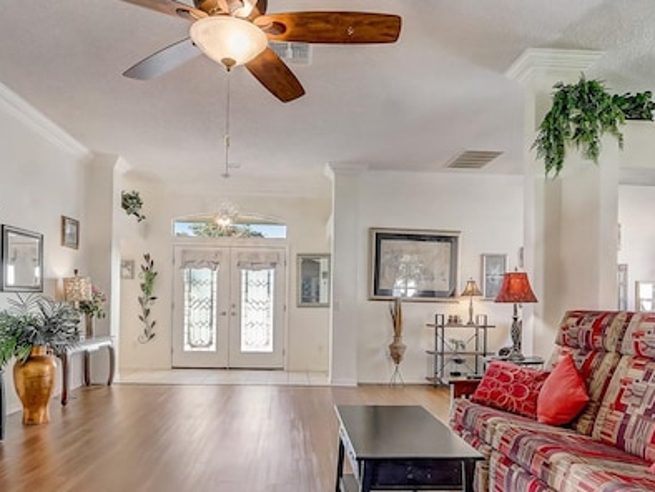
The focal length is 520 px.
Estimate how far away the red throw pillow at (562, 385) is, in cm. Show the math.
Endpoints: (574, 359), (537, 420)
Real span ~ 38.3 cm
Span in the image = sqrt((574 - 537)**2 + (420 - 359)**2) = 71 px
Depth = focal length * real span / span in the image = 520 * 38.3 / 71 = 280.5 cm
